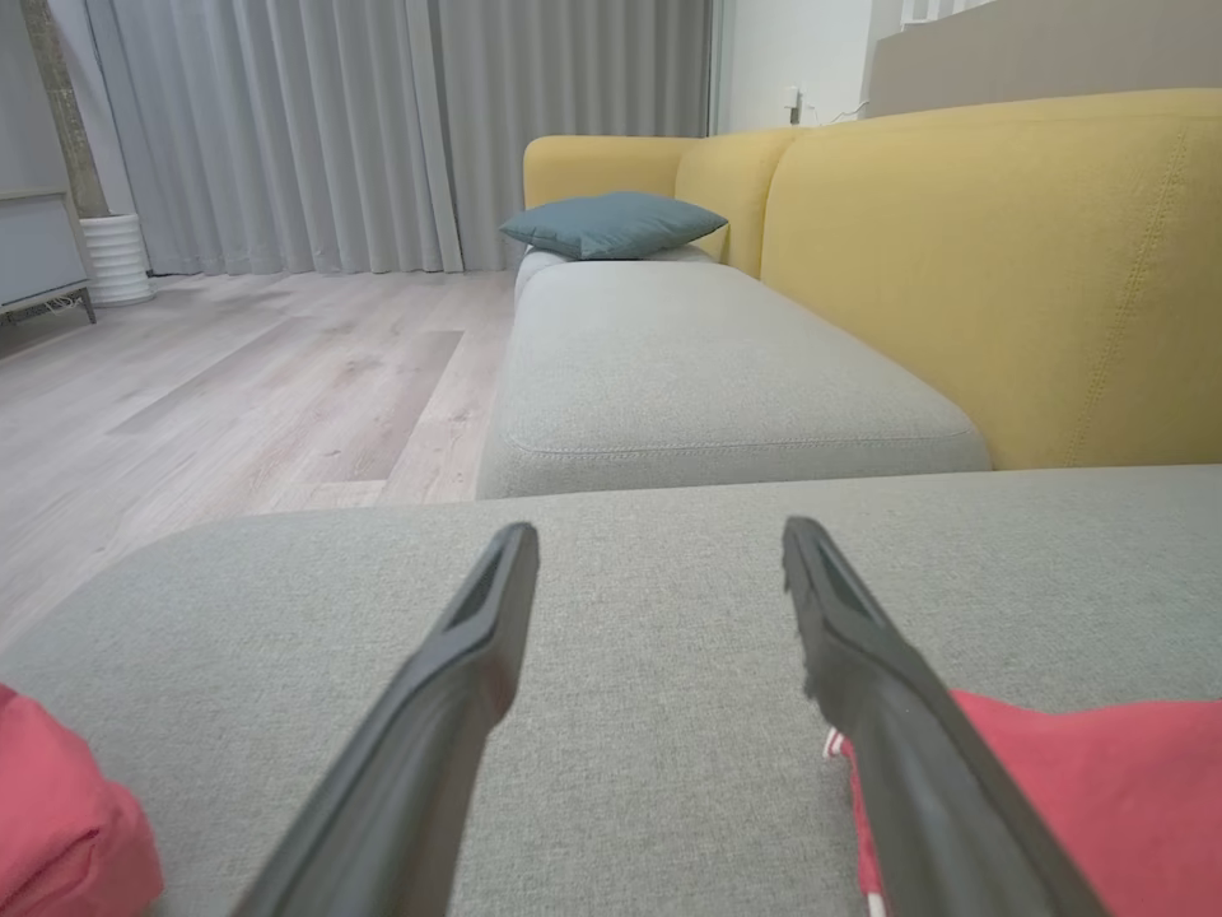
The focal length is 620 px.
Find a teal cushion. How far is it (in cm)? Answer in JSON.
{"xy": [625, 224], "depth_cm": 163.6}
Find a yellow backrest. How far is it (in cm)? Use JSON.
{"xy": [1090, 252], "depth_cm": 59.9}
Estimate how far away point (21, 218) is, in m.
2.026
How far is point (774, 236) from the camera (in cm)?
149.0
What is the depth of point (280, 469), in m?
1.303
